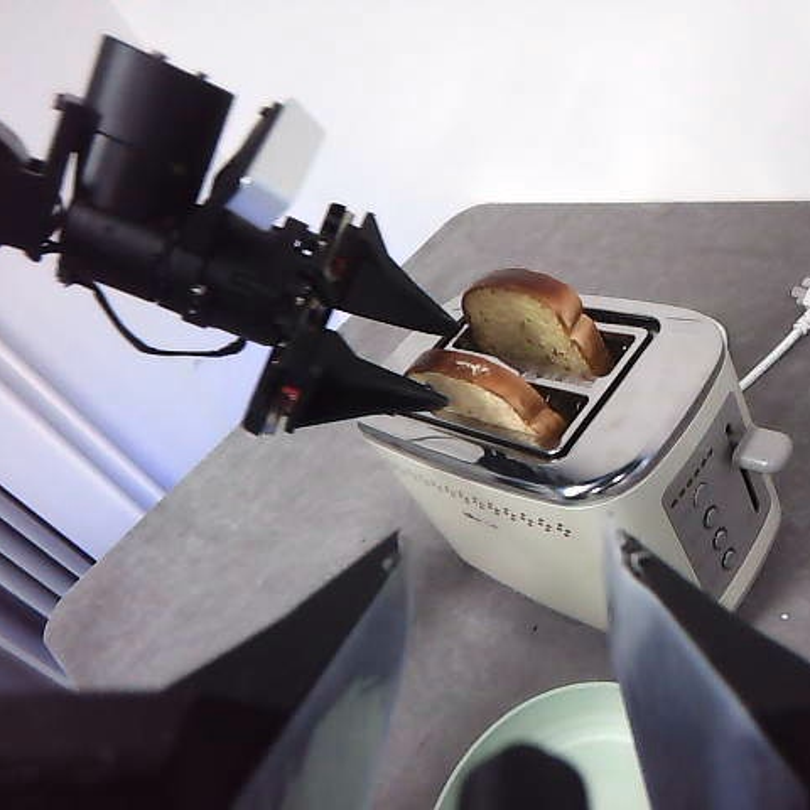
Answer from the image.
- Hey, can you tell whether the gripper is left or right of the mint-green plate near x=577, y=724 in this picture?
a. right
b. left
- b
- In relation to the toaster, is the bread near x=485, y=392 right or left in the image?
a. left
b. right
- a
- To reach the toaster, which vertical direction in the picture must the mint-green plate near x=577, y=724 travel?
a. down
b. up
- b
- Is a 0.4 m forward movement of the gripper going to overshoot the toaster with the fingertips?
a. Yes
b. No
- a
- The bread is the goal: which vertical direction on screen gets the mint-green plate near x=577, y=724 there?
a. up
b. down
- a
